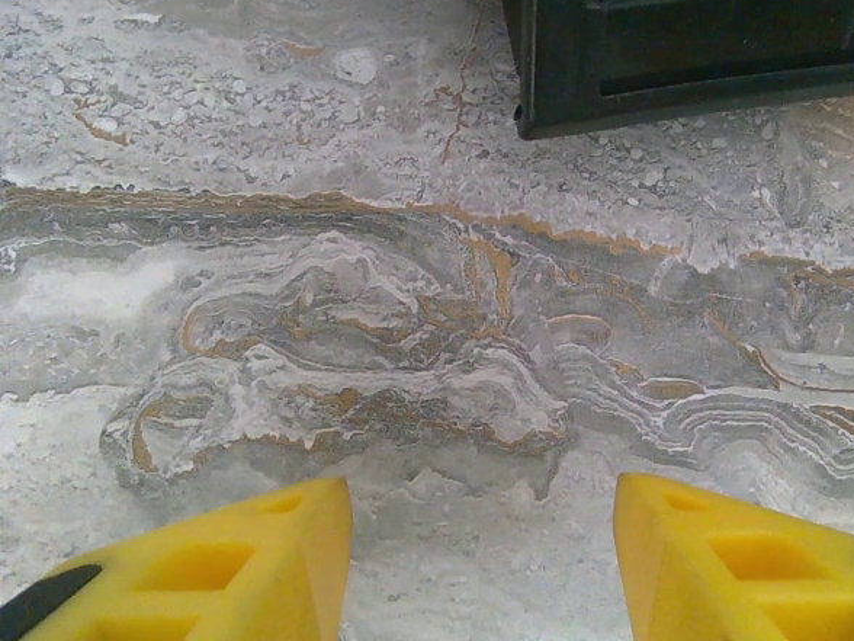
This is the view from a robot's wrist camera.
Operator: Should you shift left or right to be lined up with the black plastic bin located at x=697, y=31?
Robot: From what I can see, right.
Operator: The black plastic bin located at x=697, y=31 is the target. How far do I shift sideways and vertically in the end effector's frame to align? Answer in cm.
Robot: It's 4.4 cm to the right and 7.0 cm up.
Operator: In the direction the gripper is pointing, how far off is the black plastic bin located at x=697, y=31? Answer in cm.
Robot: Approximately 5.8 cm.
